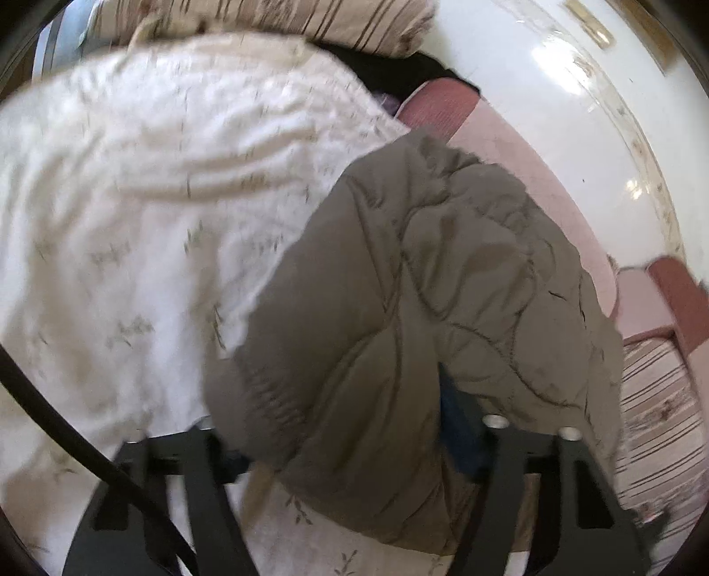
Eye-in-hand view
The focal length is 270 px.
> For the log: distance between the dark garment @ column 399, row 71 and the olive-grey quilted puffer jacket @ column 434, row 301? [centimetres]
52.0 cm.
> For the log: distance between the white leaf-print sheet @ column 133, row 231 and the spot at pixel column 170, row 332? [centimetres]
6.8 cm.
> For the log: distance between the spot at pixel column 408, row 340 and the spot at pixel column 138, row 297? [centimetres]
12.7 cm.
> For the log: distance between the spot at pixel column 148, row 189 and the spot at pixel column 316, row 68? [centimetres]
39.2 cm.
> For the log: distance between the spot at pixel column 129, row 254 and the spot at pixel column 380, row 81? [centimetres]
52.7 cm.
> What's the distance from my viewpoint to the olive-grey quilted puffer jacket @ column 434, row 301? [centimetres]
13.2 cm.
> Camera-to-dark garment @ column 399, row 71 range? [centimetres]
39.6 cm.
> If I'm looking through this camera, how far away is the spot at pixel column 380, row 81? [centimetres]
40.8 cm.
